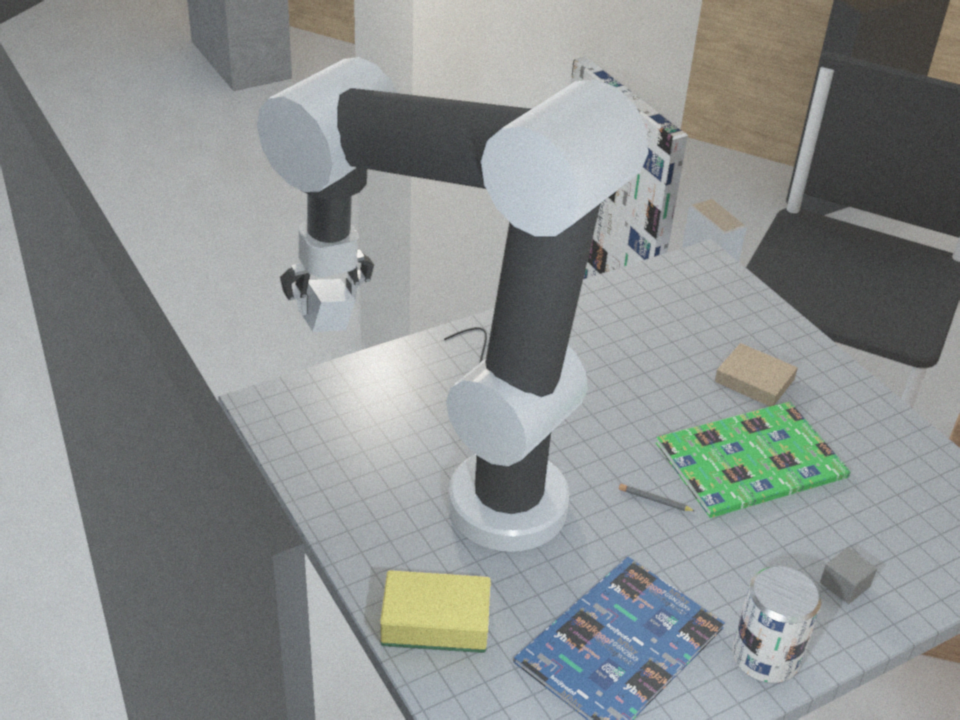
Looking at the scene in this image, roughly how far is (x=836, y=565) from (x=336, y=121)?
0.740 m

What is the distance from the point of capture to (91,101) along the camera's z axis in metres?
4.093

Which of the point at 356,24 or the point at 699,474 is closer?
the point at 699,474

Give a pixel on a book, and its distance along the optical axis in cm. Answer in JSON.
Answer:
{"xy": [751, 459], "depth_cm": 160.0}

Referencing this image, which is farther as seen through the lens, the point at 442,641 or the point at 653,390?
the point at 653,390

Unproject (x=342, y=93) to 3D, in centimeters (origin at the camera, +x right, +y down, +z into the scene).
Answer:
(-14.4, -28.0, 133.7)

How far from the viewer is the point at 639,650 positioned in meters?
1.369

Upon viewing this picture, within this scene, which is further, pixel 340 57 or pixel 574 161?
pixel 340 57

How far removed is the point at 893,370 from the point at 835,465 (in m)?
1.759

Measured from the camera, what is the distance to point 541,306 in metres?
1.268

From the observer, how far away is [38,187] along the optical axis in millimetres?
1139

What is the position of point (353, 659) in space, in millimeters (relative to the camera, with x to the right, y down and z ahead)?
(-248, 586, 2496)

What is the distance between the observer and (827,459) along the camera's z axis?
1.606 metres

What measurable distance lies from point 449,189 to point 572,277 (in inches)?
59.88

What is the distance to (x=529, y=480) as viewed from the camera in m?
1.448

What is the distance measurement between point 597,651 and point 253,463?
0.669 m

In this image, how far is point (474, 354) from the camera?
1748 mm

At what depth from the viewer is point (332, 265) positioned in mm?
1475

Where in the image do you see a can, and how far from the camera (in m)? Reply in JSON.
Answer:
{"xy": [776, 624], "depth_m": 1.292}
